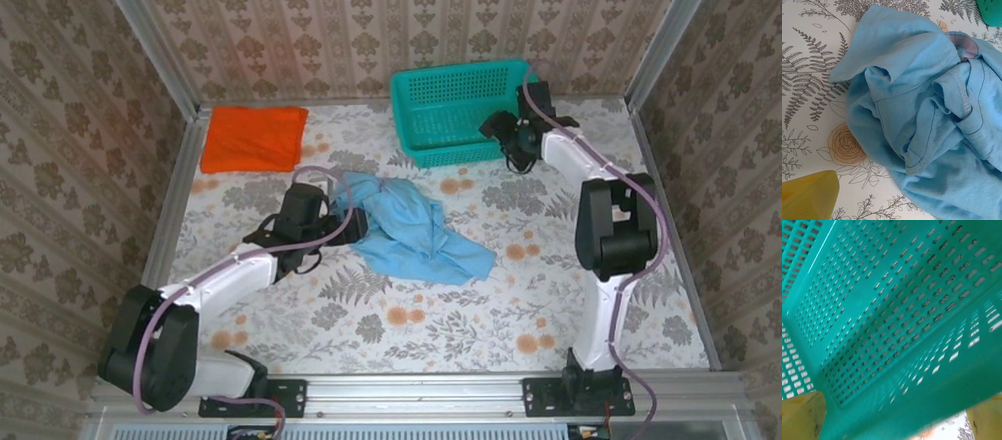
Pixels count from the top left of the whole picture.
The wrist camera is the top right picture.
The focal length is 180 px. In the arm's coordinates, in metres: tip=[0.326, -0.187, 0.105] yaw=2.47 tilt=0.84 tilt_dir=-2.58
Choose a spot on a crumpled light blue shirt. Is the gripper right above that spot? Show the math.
Crumpled light blue shirt: at (953, 129)
Spot straight below the gripper: (889, 175)
Offset right in the picture: about 0.052 m
Offset up in the picture: about 0.040 m
Picture right, in the arm's axes = (cos(yaw), sin(yaw)) = (cos(2.47), sin(2.47)) = (-0.783, 0.622)
Picture up, in the arm's axes = (-sin(yaw), cos(yaw)) = (-0.622, -0.783)
Move = offset right * picture right + offset up * picture up = 0.052 * (-0.783, 0.622) + 0.040 * (-0.622, -0.783) = (-0.066, 0.001) m
Goal = tip + move = (0.326, -0.187) + (-0.066, 0.001) = (0.260, -0.186) m
Distance to move = sqrt((-0.066)^2 + 0.001^2) = 0.066 m
Lined up (within 0.02 m)? 0.066 >= 0.02, so no
